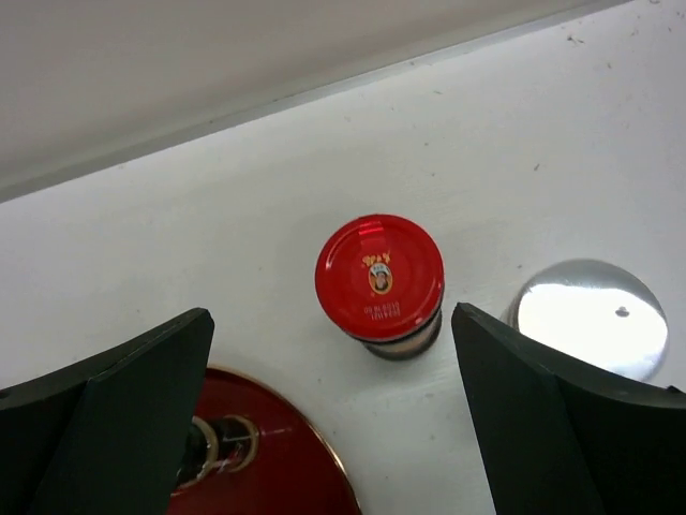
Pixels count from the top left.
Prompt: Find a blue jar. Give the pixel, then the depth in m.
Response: This image doesn't seem to have a blue jar in it.

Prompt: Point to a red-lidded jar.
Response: [379, 279]

